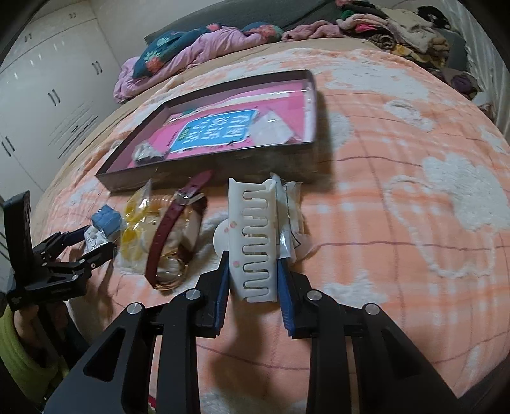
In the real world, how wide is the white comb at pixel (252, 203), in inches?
The white comb at pixel (252, 203): about 1.1in.
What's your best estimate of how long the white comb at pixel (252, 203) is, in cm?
It's about 6.9cm long.
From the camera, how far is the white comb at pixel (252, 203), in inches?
It's about 4.5in away.
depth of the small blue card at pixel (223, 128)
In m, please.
That's 0.245m.
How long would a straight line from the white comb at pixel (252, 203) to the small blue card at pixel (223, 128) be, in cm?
Roughly 17.3cm.
